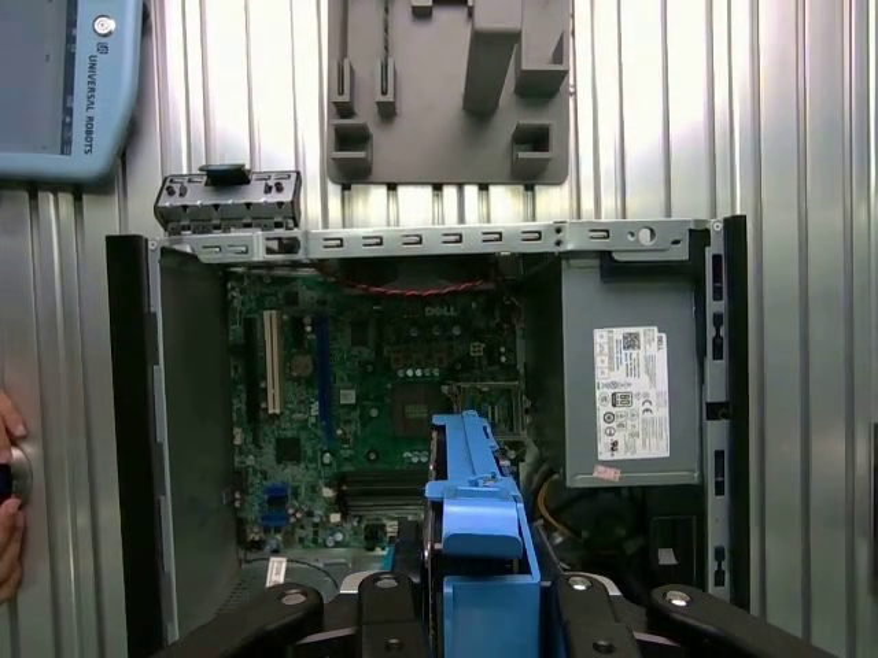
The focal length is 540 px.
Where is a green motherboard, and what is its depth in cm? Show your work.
Location: (343, 370)
Edges: (234, 412), (523, 404)
Span in the image = sqrt((523 - 234)^2 + (412 - 404)^2) = 289 px
Real span ≈ 24.5 cm
Distance from the camera = focal length * real span / span in the image = 540 * 24.5 / 289 = 45.8 cm
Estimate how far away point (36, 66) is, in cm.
44.3
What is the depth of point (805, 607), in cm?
48.3
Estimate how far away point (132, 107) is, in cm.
44.4
